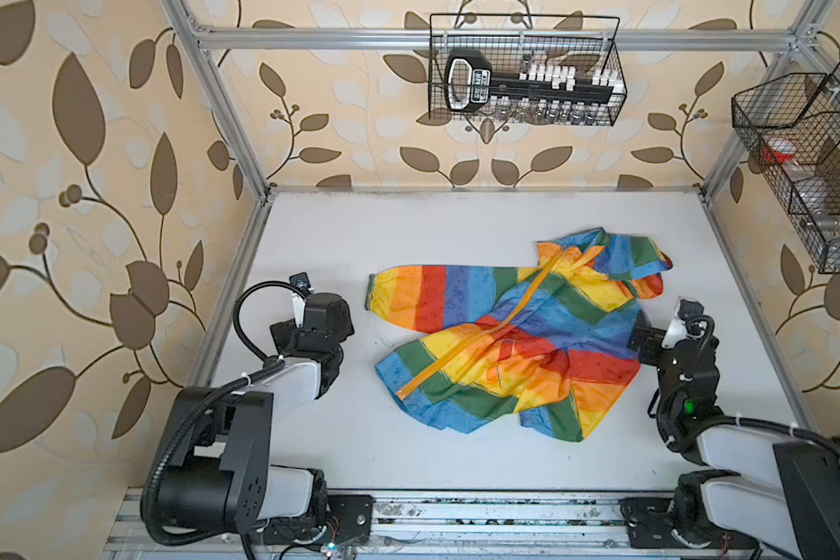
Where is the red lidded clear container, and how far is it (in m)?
(778, 151), 0.819 m
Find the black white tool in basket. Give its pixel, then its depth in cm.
(471, 83), 84.9 cm
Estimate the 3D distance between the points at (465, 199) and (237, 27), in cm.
62.6
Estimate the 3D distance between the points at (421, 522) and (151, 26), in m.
0.99
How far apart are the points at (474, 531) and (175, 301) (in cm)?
69.0
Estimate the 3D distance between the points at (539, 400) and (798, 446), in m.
0.42
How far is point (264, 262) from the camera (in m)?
1.10
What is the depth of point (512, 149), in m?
1.17
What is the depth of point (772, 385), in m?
0.90
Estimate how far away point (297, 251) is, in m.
1.11
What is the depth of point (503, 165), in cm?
121.5
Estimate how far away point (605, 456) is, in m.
0.82
